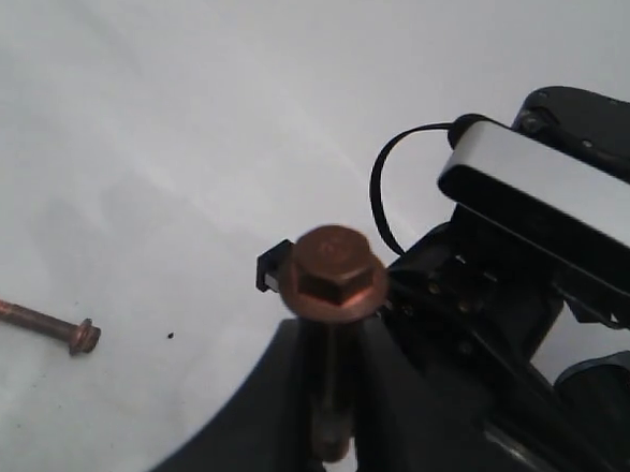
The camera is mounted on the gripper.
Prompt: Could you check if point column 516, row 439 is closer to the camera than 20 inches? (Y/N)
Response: Y

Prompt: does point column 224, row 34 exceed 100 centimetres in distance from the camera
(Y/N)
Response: N

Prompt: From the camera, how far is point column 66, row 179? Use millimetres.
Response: approximately 360 millimetres

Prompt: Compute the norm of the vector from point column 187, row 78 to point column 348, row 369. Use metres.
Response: approximately 0.523 metres

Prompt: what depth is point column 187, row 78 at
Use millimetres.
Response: approximately 569 millimetres

